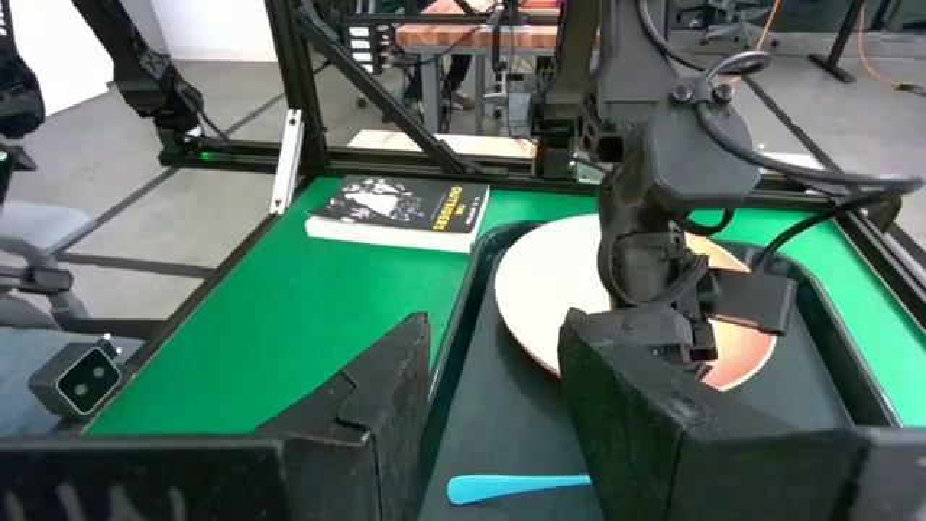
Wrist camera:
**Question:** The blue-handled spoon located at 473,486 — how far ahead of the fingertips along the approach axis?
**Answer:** approximately 151mm

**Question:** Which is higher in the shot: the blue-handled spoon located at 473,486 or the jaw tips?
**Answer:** the jaw tips

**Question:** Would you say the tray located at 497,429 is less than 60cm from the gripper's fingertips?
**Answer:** yes

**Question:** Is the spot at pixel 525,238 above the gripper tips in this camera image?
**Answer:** yes

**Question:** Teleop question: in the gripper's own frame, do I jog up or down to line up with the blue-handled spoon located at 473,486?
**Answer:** down

